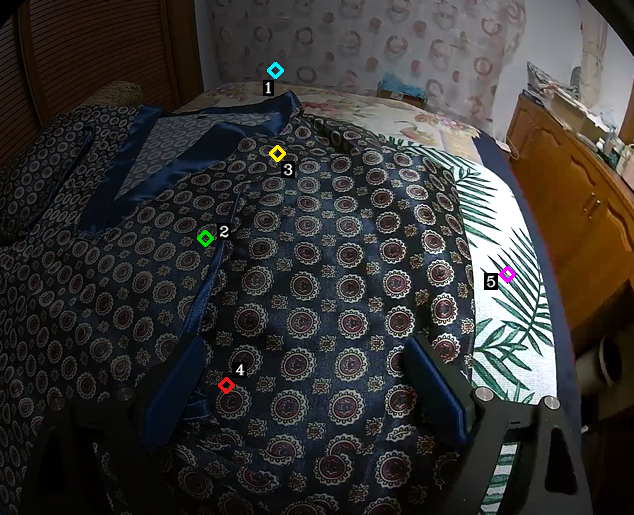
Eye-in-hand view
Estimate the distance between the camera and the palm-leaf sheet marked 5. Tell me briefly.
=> Approximately 6.5 inches.
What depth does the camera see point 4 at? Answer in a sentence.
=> It's roughly 4.4 inches from the lens.
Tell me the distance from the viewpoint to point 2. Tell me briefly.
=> Roughly 6.7 inches.
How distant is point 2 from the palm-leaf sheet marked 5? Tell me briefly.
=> Looks like 8.6 inches.
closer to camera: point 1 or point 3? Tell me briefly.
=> Going with point 3.
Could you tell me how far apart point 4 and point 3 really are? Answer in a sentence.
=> They're about 7.6 inches apart.
